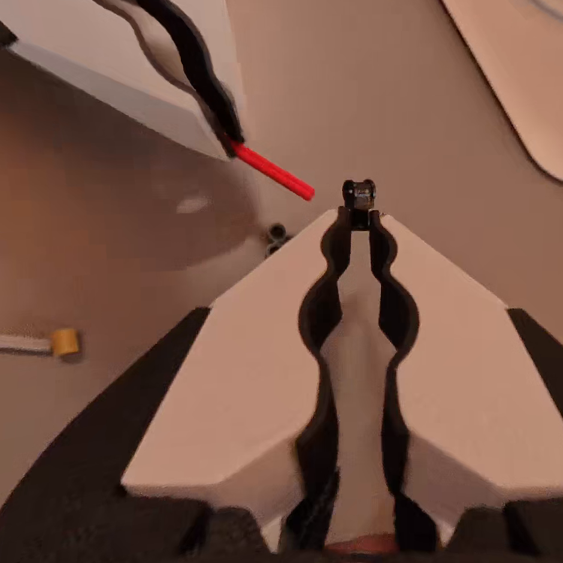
Which of pixel x=25, y=240 and pixel x=267, y=496 is the camera farther from? Answer in a sentence. -> In this photo, of pixel x=25, y=240 and pixel x=267, y=496, the more distant one is pixel x=25, y=240.
When you look at this photo, can you tell me which of the two, pixel x=361, y=230 or pixel x=92, y=341, is positioned farther away from the camera that took it? Answer in a sentence. -> Given pixel x=361, y=230 and pixel x=92, y=341, the farther one from the lens is pixel x=92, y=341.
Tell me if pixel x=359, y=96 is nearer to the camera than 0.5 m. Reply YES or NO. -> YES
how far apart pixel x=378, y=444 and pixel x=267, y=496
Answer in a sentence. -> The segment joining pixel x=378, y=444 and pixel x=267, y=496 has a length of 0.130 m.
Can you tell how far pixel x=378, y=444 is from the camera? Answer in a sentence. -> The distance from the camera to pixel x=378, y=444 comes out to 0.189 m.
